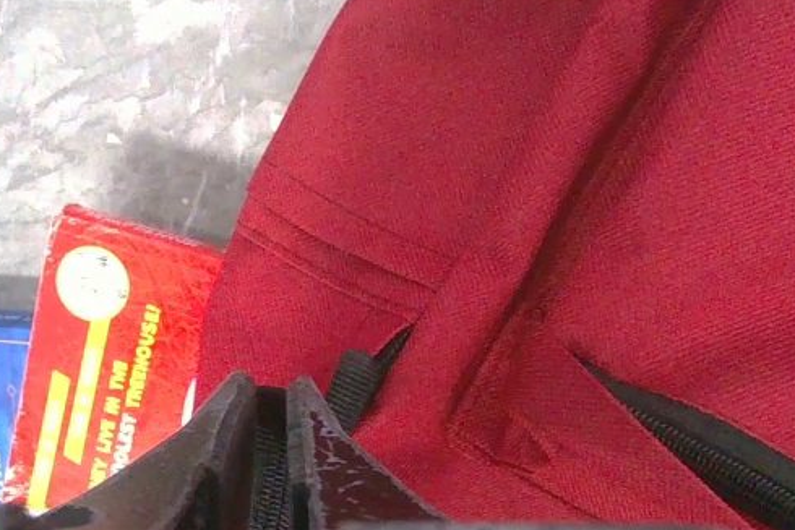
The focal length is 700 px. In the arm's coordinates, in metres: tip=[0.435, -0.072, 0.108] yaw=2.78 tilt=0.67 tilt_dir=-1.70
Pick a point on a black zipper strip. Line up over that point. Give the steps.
Black zipper strip: pixel (758, 478)
Where the gripper would land: (302, 336)
Gap right in the picture ≈ 0.104 m
Gap up in the picture ≈ -0.021 m
Picture right, in the arm's axes = (cos(yaw), sin(yaw)) = (cos(2.78), sin(2.78)) = (-0.935, 0.354)
Picture up, in the arm's axes = (-sin(yaw), cos(yaw)) = (-0.354, -0.935)
Move = gap right · picture right + gap up · picture up = 0.104 · (-0.935, 0.354) + (-0.021) · (-0.354, -0.935) = (-0.090, 0.056) m
Goal = tip + move = (0.435, -0.072) + (-0.090, 0.056) = (0.345, -0.016) m
Length of the move = √((-0.090)² + 0.056²) = 0.106 m
Lined up before moving (within 0.02 m)? 0.106 ≥ 0.02, so no
